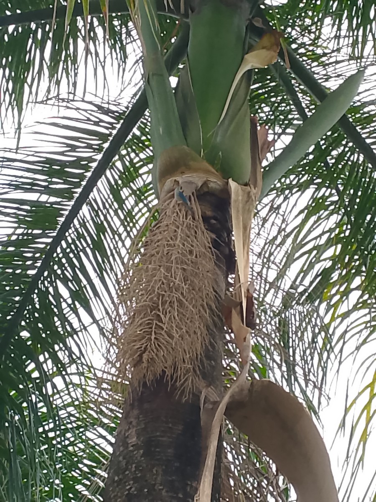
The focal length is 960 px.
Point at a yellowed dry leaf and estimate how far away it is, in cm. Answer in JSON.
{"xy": [242, 230], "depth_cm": 491.1}
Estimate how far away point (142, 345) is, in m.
4.497
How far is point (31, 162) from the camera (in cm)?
711.6
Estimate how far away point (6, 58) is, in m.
7.161
